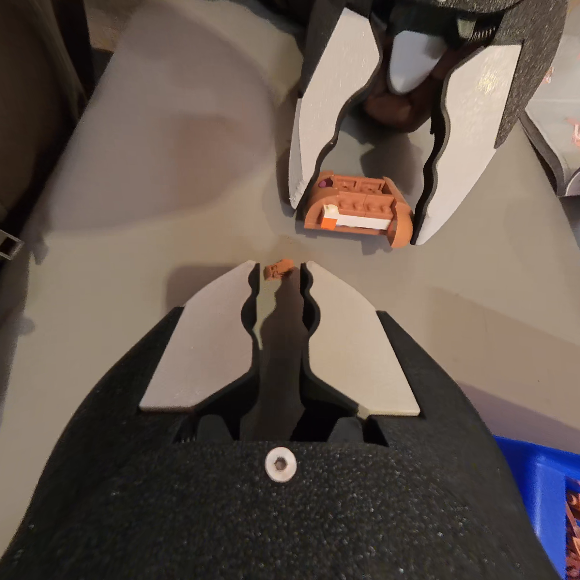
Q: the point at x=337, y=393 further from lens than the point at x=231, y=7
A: Nope.
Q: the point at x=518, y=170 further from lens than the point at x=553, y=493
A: Yep.
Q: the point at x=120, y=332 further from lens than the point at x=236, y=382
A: Yep.
